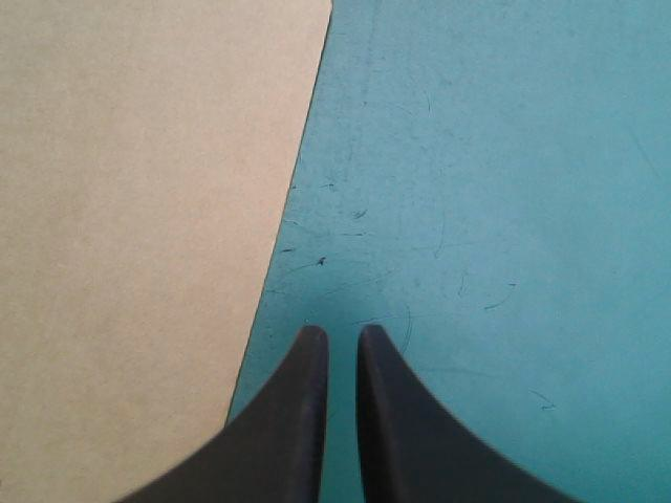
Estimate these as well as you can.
Question: Estimate the camera's range to the spot at pixel (245, 379). Give it in millimetres. Tell me briefly.
Answer: Maybe 266 mm.

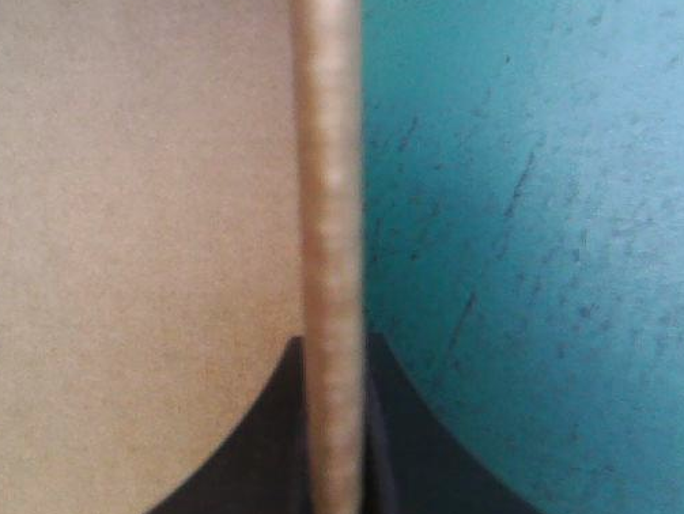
Question: Estimate the camera's range to the spot at pixel (513, 27). Give it in millimetres. Tell me briefly.
Answer: Maybe 252 mm.

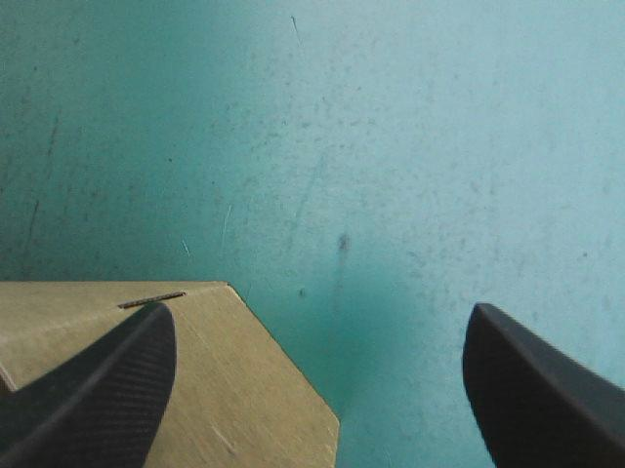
Question: Estimate the camera's range to the spot at pixel (365, 236). Give it in millimetres. Tell me briefly.
Answer: Maybe 280 mm.

